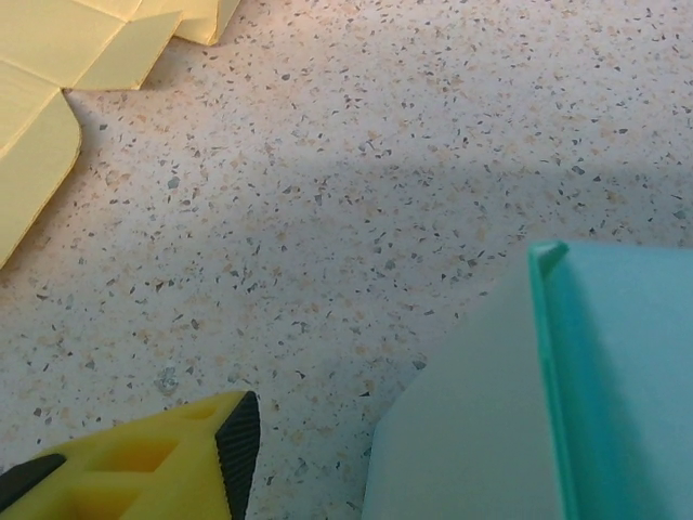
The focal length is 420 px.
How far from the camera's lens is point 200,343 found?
13.9 cm

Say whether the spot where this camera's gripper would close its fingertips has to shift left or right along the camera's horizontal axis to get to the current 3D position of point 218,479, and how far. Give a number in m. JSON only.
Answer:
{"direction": "left", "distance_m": 0.023}

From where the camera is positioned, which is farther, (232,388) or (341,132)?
(341,132)

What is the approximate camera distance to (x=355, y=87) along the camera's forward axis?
6.76 inches

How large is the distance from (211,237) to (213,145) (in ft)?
0.125

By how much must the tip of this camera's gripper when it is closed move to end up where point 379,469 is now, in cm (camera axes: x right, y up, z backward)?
(0.8, -2.3, -2.2)

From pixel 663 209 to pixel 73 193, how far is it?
0.221m

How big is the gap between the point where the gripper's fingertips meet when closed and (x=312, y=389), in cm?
4.4

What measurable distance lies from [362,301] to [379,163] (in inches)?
2.14

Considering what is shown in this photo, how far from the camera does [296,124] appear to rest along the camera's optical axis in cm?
16.6

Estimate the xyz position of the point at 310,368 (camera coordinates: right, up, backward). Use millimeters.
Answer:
(-12, -36, -137)

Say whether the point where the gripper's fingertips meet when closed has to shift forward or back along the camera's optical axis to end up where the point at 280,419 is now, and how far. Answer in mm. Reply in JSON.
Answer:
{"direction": "forward", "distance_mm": 39}

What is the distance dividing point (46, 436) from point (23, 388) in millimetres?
17

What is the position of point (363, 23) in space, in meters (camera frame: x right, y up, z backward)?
(0.007, 0.103, -0.182)

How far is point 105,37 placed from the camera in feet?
0.572

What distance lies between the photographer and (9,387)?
5.24 inches

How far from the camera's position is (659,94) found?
0.571 feet

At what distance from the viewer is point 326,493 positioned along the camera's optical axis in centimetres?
12.6

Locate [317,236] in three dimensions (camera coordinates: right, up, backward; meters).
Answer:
(-0.010, 0.008, -0.151)

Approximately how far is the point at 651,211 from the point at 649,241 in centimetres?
1.2

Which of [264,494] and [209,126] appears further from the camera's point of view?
[209,126]

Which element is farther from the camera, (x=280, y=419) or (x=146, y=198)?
(x=146, y=198)

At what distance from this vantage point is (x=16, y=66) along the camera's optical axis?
0.169 metres

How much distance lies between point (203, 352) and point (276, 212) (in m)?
0.055

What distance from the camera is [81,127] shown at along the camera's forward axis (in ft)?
0.536
